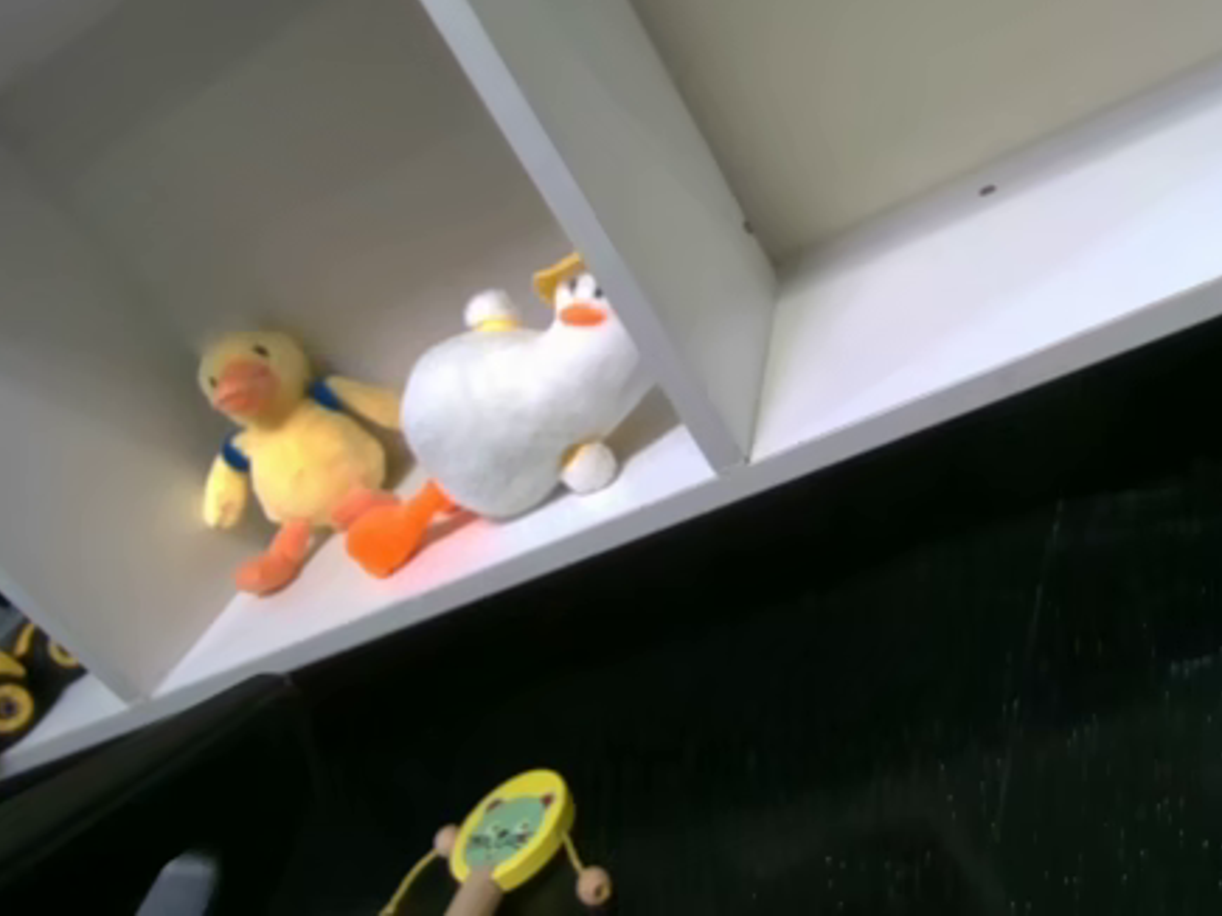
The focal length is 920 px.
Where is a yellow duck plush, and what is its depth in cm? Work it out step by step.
Position in the image: (299, 450)
Edges: (296, 344), (304, 558)
Size in the image = √((304 − 296)² + (558 − 344)²) = 214 px
True size ≈ 11.4 cm
Depth = focal length × true size / size in the image = 920 × 11.4 / 214 = 49.0 cm
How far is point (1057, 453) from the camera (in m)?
0.39
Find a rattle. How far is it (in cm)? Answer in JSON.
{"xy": [512, 833], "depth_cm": 35.2}
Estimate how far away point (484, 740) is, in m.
0.43
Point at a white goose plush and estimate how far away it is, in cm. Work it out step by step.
Position in the image: (518, 394)
Edges: (446, 340), (518, 513)
Size in the image = √((518 − 446)² + (513 − 340)²) = 187 px
True size ≈ 7.6 cm
Depth = focal length × true size / size in the image = 920 × 7.6 / 187 = 37.4 cm
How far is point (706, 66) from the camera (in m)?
0.45
